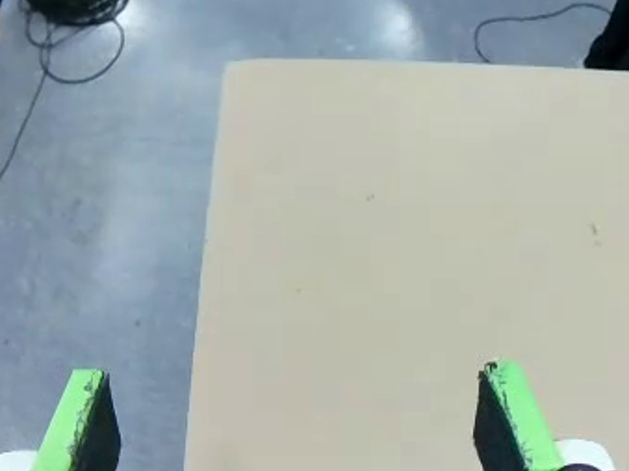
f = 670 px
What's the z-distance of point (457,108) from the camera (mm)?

~584 mm

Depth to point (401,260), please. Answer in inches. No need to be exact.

~21 in

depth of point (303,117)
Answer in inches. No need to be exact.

~23 in

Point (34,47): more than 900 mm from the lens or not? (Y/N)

Y

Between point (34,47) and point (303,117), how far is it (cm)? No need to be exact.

~160 cm

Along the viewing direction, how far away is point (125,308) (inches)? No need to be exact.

~60 in

